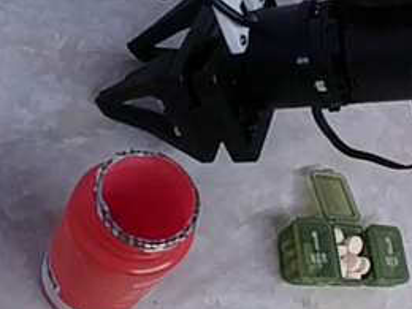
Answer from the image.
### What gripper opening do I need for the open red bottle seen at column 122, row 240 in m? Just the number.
0.049

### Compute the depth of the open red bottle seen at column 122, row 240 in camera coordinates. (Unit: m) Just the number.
0.197

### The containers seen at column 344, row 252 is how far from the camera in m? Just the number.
0.333

